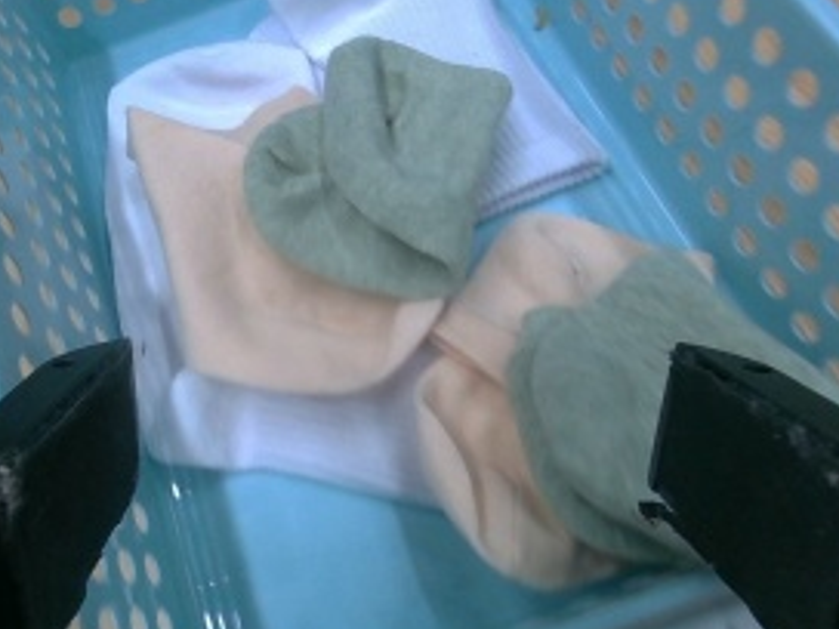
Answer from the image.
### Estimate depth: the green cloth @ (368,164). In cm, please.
The depth of the green cloth @ (368,164) is 20.0 cm.

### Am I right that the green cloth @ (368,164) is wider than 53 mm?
Yep.

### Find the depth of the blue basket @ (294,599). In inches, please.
The blue basket @ (294,599) sits 7.7 in from the camera.

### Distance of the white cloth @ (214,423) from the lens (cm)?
The white cloth @ (214,423) lies at roughly 20.5 cm from the camera.

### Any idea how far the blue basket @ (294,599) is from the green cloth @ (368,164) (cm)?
distance from the blue basket @ (294,599) to the green cloth @ (368,164) is roughly 13.0 cm

